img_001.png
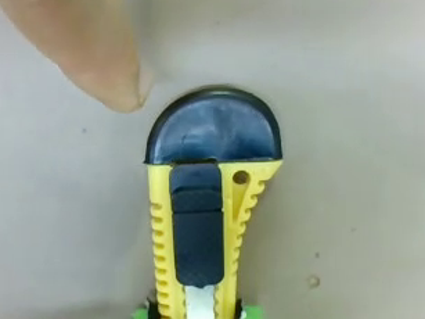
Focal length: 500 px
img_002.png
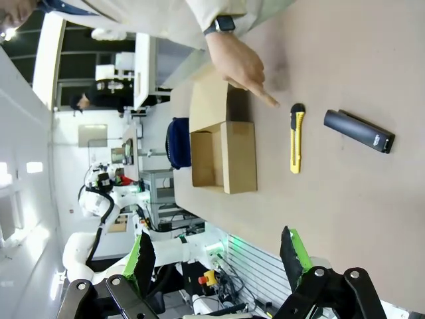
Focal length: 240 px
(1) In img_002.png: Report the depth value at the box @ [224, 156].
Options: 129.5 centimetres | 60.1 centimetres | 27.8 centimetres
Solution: 60.1 centimetres
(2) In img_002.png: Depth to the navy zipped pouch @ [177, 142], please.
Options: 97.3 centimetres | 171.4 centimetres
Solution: 97.3 centimetres
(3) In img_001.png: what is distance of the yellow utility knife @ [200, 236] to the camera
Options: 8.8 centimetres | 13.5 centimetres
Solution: 13.5 centimetres
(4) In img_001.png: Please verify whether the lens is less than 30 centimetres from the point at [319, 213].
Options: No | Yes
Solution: Yes
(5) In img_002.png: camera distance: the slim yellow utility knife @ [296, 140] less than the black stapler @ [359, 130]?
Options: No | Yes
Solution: No
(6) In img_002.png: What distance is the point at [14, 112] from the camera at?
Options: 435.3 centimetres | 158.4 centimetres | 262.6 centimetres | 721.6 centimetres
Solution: 262.6 centimetres
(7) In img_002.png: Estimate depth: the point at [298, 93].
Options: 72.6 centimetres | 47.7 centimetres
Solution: 47.7 centimetres
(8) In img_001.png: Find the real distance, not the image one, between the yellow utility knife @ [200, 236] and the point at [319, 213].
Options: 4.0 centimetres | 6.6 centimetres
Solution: 4.0 centimetres
